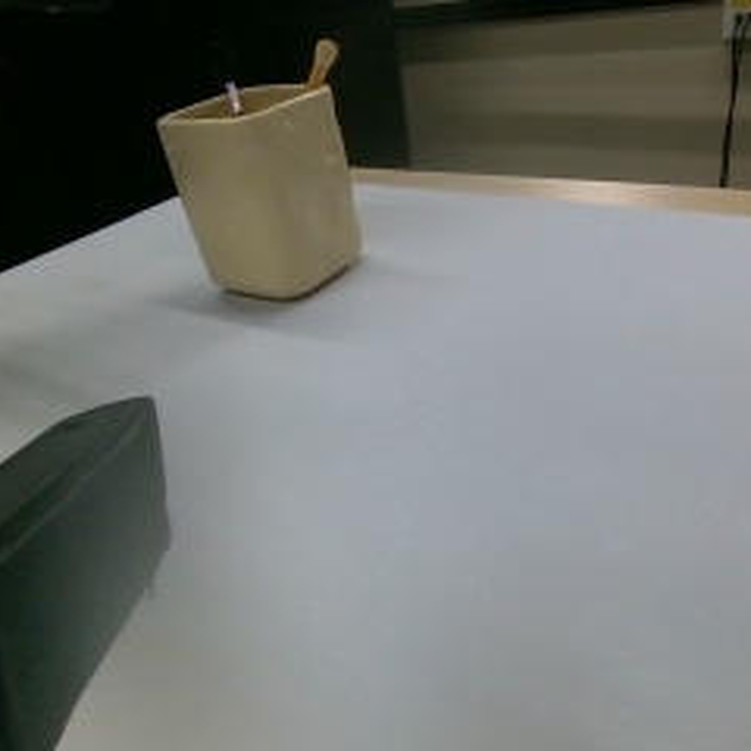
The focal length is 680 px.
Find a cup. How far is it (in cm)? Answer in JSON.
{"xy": [264, 189], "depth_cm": 37.1}
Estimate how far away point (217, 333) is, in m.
0.394
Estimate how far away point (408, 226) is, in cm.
48.7
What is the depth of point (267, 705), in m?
0.190
